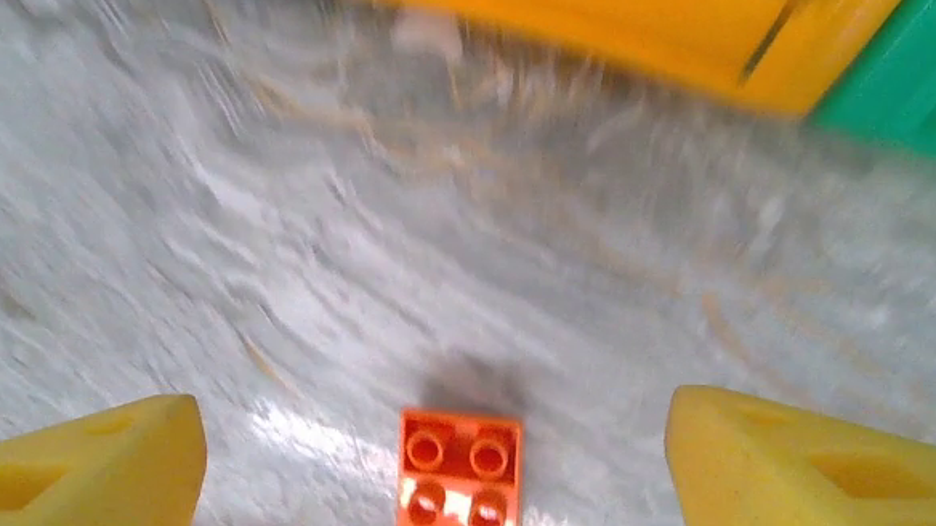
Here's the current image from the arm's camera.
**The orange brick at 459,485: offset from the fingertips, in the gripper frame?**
0.3in right, 2.6in down, 1.6in forward.

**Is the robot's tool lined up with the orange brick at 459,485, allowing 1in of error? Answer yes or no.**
No.

